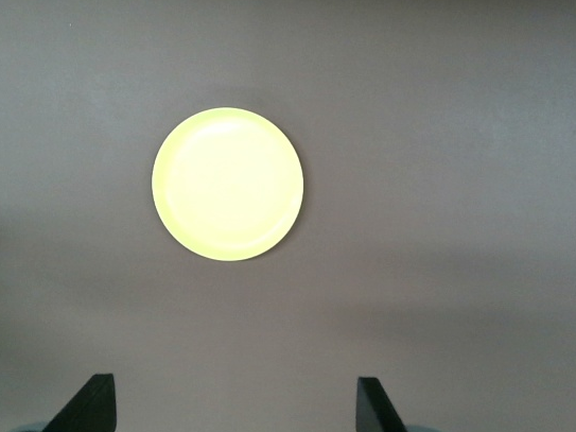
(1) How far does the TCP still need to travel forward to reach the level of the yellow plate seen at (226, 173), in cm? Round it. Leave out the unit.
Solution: 36
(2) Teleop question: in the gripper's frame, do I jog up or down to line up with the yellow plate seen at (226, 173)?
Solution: up
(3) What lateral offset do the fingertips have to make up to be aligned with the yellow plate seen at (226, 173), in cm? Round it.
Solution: 4 to the left
